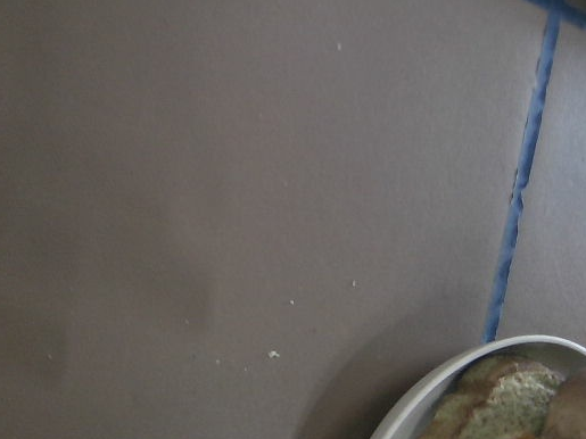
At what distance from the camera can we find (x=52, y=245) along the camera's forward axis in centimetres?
19.1

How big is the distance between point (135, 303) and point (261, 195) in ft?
0.220

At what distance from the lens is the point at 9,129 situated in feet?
0.600

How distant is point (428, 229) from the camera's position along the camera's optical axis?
26.2 cm

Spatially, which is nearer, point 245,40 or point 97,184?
point 97,184

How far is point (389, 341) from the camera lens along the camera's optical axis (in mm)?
256

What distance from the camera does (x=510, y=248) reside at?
0.286 metres

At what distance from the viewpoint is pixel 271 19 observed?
221 mm

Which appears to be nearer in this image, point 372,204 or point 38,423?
point 38,423

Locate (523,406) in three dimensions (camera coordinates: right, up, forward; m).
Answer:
(0.111, -0.090, 0.253)

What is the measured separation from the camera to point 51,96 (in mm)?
188

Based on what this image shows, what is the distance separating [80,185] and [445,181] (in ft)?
0.555

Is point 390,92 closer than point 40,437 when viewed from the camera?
No

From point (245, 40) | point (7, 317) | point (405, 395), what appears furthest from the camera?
point (405, 395)

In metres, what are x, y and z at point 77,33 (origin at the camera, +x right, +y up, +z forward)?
(-0.077, 0.067, 0.190)

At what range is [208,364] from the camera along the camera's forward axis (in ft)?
0.716

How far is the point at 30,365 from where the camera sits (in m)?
0.190

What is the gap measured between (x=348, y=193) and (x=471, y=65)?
94 mm

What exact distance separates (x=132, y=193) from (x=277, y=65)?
80 millimetres

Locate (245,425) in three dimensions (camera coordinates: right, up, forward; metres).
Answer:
(-0.021, -0.090, 0.227)

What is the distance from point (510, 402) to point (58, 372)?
20.1cm

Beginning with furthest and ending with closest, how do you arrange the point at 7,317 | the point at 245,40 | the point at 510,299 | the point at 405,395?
the point at 510,299 → the point at 405,395 → the point at 245,40 → the point at 7,317
